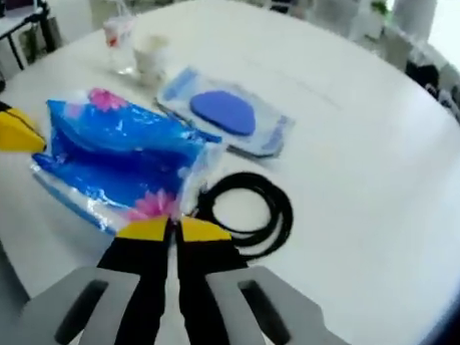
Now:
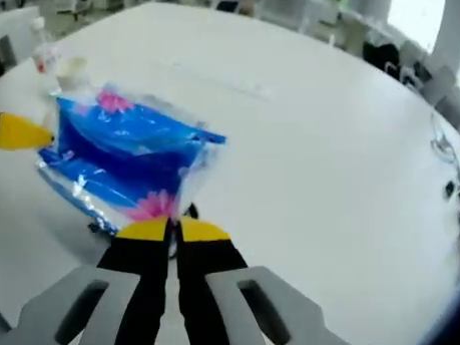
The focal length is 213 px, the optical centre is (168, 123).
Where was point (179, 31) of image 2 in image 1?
[246, 27]
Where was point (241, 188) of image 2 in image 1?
[324, 186]
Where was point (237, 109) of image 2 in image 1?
[314, 110]
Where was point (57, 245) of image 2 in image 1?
hidden
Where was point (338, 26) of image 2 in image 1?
[381, 42]
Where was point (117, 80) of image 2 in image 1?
[193, 66]
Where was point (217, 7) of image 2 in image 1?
[271, 9]
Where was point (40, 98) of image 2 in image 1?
[106, 75]
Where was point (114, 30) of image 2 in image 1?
[179, 19]
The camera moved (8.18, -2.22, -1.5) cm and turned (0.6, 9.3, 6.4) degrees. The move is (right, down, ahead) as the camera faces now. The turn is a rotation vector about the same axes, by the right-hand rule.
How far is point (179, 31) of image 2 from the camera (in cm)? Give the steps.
Match in image 1: (246, 27)
Lens distortion: too large to triangulate
Depth by eye ≈ 67.6 cm
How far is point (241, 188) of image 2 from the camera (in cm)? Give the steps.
Match in image 1: (324, 186)
Lens distortion: too large to triangulate
Depth by eye ≈ 26.9 cm
